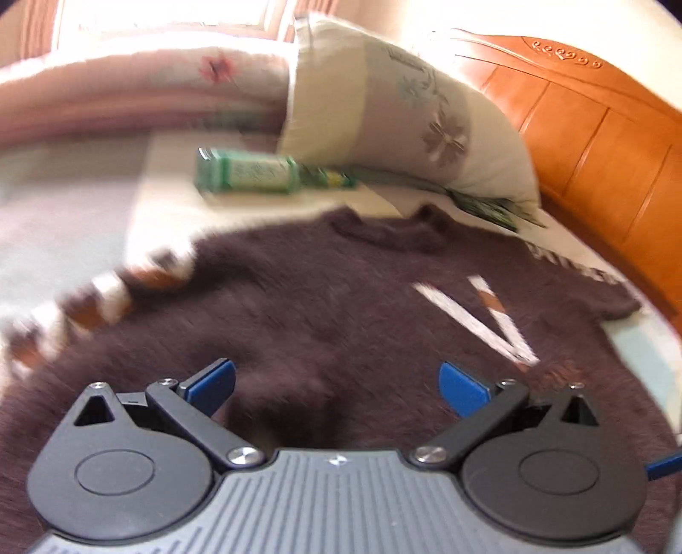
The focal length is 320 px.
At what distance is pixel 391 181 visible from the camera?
534 mm

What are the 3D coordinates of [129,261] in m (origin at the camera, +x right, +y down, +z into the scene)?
(-0.175, -0.021, 0.224)

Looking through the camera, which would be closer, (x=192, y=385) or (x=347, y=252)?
(x=192, y=385)

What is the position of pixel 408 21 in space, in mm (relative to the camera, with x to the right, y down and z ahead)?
(414, -1572, 1354)

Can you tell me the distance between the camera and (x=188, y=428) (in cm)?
6.8

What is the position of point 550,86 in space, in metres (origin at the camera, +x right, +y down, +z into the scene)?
(0.764, -0.721, 0.774)

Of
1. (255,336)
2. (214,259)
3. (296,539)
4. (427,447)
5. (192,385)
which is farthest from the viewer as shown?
(214,259)

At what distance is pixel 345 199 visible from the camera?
1.395ft

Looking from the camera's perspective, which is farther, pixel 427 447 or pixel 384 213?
pixel 384 213

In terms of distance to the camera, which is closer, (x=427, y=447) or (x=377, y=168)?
(x=427, y=447)

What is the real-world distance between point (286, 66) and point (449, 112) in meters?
0.329

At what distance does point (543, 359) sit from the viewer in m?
0.249

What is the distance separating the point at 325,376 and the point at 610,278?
2.307ft

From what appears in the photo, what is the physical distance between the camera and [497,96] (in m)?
0.956

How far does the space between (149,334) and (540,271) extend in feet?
1.555

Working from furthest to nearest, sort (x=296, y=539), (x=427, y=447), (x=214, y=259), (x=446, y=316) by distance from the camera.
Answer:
(x=446, y=316), (x=214, y=259), (x=427, y=447), (x=296, y=539)

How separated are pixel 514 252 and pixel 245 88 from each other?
1.829ft

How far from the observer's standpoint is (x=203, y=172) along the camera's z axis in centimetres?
33.7

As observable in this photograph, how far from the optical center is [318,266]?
0.270 meters

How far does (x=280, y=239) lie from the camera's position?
0.919 ft

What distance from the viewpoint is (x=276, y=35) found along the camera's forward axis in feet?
5.453

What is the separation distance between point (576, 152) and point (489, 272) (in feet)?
2.628

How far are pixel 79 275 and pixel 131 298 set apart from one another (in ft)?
0.248
